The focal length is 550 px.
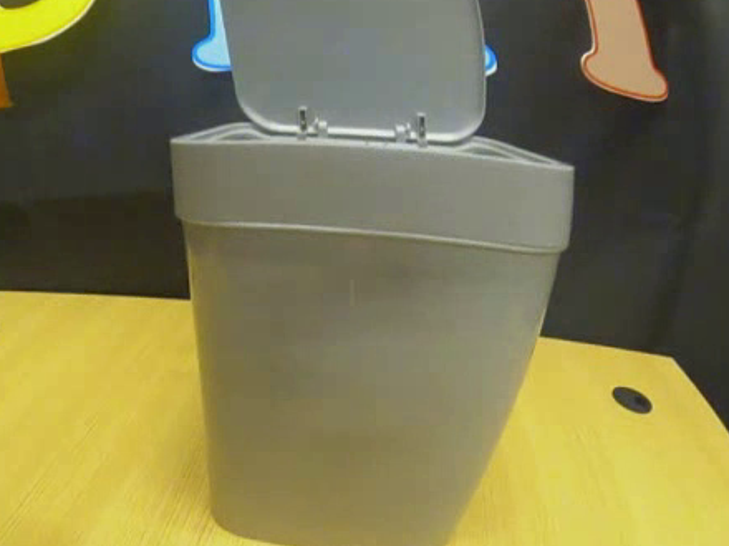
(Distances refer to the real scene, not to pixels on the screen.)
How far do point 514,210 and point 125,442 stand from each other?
36.1 cm

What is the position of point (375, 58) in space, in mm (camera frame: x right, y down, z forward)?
(26, -189, 386)

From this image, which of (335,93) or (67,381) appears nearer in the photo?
(335,93)

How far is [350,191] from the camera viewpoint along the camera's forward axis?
0.745 ft

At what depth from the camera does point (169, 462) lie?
37.0 centimetres

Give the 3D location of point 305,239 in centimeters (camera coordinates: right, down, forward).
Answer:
(-2.6, -1.7, 23.7)

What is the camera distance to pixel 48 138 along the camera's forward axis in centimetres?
60.2

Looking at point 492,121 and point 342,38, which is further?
point 492,121

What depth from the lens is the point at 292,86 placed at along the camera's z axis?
395 millimetres

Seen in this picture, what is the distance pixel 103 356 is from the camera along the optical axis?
1.706 ft

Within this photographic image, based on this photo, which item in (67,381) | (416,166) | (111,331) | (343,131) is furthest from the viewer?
(111,331)

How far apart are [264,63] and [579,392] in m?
0.507

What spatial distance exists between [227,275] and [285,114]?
0.213m

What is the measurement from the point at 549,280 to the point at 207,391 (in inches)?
7.95

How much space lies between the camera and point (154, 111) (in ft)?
1.977

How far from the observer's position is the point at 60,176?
0.622m

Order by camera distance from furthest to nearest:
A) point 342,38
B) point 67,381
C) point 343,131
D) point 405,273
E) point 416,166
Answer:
point 67,381 > point 343,131 > point 342,38 > point 405,273 > point 416,166

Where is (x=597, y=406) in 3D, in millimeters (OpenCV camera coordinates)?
(289, 146, 570)

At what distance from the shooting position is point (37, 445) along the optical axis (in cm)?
35.6

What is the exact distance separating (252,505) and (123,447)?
0.151 metres

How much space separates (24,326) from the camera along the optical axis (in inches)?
22.39

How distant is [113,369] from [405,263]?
39.9 cm

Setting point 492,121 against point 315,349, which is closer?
point 315,349
